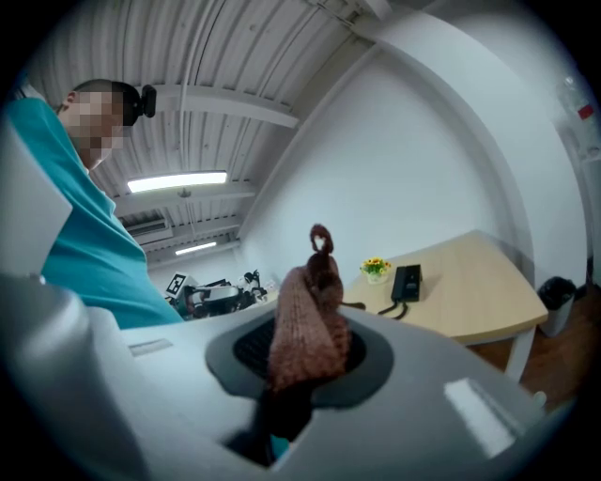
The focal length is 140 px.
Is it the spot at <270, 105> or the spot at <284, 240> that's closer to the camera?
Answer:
the spot at <270, 105>
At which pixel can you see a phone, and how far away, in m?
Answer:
<408, 281>, 0.50 metres
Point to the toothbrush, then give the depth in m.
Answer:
not found
